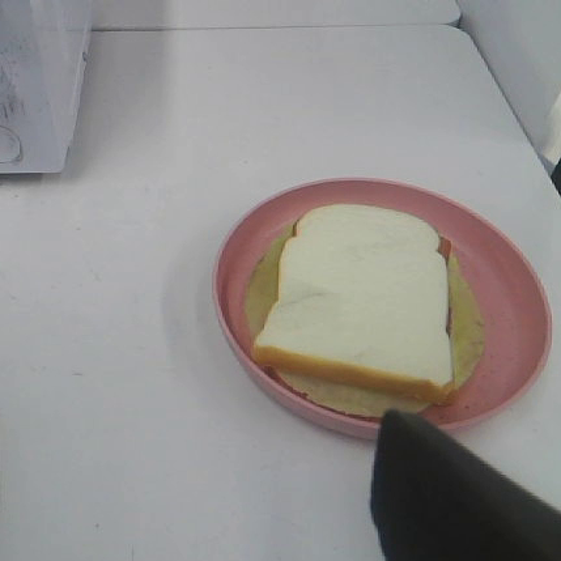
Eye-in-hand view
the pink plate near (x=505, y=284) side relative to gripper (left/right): right
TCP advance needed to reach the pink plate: 0.309 m
